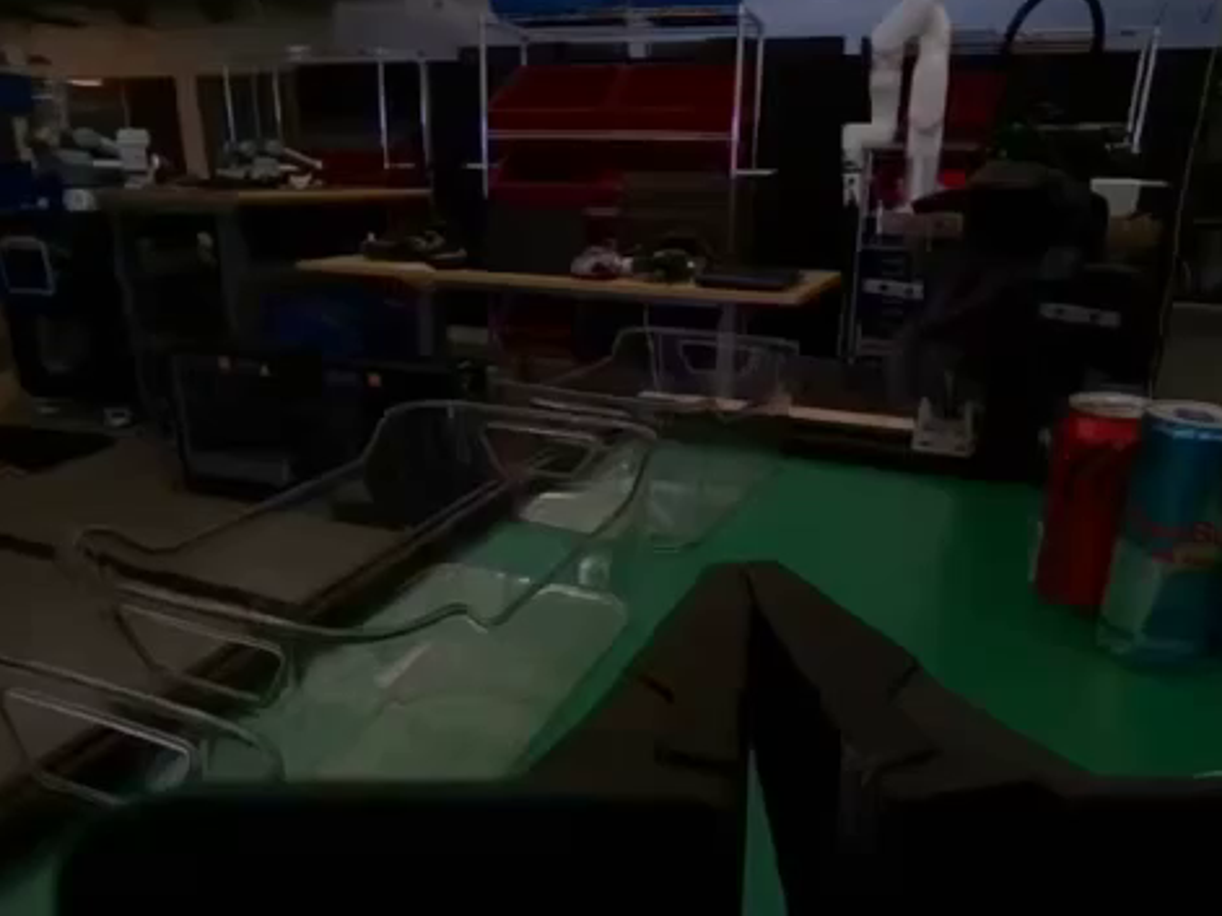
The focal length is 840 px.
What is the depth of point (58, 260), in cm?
325.7
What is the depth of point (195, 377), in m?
2.705
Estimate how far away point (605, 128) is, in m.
3.537
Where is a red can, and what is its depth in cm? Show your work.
Location: (1096, 445)
Edges: (1061, 602), (1106, 391)
Size in the image = sqrt((1106 - 1061)^2 + (602 - 391)^2) = 216 px
Real size ≈ 12.6 cm
Depth = focal length * real size / size in the image = 840 * 12.6 / 216 = 49.0 cm
